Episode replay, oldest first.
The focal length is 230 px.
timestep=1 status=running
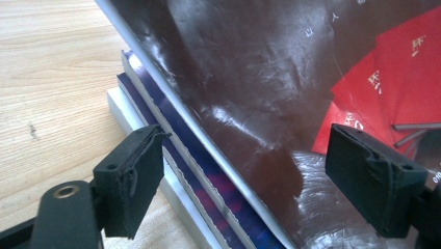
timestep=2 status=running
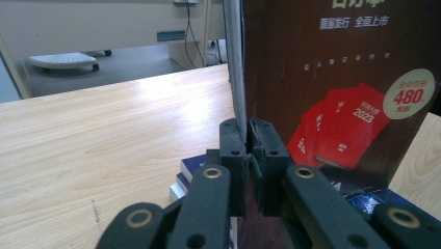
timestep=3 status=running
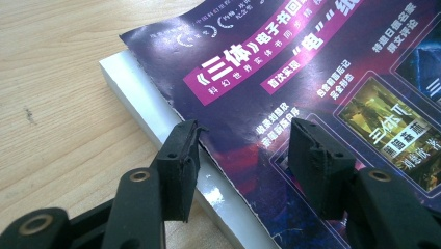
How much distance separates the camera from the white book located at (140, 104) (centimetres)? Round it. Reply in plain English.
Along the camera's viewing axis, the white book located at (140, 104) is 13 cm out.
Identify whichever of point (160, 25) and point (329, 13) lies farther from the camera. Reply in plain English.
In terms of distance to the camera, between point (160, 25) and point (329, 13) the larger belongs to point (329, 13).
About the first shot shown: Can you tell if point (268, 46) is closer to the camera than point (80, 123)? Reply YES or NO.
YES
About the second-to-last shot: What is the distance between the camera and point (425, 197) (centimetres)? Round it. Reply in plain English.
Point (425, 197) has a depth from the camera of 29 cm.
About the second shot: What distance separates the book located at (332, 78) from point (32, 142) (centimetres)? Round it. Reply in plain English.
Measured in 3D, the distance from the book located at (332, 78) to point (32, 142) is 36 cm.
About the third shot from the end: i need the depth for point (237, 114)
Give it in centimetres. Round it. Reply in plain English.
Point (237, 114) lies at roughly 11 cm from the camera.
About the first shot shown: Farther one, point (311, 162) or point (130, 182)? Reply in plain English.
Comparing point (130, 182) and point (311, 162), the more distant object is point (311, 162).
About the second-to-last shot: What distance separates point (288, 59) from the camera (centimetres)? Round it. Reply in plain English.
The camera sees point (288, 59) at a depth of 12 cm.
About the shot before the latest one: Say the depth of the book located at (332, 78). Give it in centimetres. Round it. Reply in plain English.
From the lens, the book located at (332, 78) is about 14 cm away.
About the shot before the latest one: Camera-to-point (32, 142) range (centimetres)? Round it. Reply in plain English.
The z-distance from the camera to point (32, 142) is 30 cm.
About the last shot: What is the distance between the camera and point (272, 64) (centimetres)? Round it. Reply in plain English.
The camera sees point (272, 64) at a depth of 13 cm.
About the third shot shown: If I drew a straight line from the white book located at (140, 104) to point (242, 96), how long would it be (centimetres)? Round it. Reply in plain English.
From the white book located at (140, 104) to point (242, 96) it is 6 cm.
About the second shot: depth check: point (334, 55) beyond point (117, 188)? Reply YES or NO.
NO
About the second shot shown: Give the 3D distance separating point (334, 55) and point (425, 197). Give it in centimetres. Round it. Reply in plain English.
Point (425, 197) lies at a distance from point (334, 55) of about 29 cm.
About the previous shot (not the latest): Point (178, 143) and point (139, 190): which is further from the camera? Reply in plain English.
Of point (178, 143) and point (139, 190), the one with the larger depth is point (178, 143).
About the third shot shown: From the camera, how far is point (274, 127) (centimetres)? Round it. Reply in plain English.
The depth of point (274, 127) is 10 cm.
